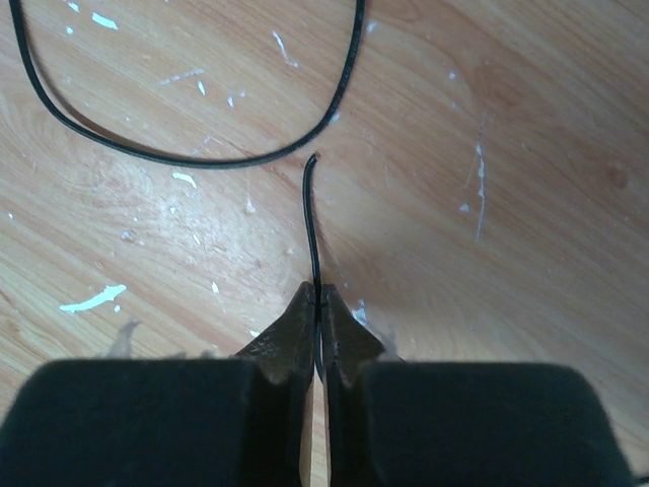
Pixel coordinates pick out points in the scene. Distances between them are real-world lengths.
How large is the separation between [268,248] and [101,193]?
0.220ft

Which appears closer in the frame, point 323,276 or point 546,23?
point 546,23

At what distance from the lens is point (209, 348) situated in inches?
6.57

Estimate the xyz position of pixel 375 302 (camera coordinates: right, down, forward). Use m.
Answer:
(0.021, 0.024, 0.152)

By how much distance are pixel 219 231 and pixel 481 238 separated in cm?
9.6

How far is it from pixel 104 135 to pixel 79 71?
0.88 inches

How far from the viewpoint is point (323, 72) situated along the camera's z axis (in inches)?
5.03

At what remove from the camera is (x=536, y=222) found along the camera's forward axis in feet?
0.446

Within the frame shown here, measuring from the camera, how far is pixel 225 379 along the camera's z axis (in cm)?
3.3

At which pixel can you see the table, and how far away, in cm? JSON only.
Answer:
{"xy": [527, 304], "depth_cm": 14.6}

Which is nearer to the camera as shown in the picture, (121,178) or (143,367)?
(143,367)

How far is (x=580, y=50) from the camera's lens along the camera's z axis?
0.118 meters

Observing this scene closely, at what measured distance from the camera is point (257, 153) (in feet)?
0.455

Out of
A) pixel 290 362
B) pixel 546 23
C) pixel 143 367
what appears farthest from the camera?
pixel 546 23

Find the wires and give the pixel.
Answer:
(310, 223)

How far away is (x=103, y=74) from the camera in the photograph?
135 mm

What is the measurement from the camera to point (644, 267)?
137mm

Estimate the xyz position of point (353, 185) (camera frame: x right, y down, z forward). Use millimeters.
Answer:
(11, -20, 139)

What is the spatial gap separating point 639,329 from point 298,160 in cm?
13.9
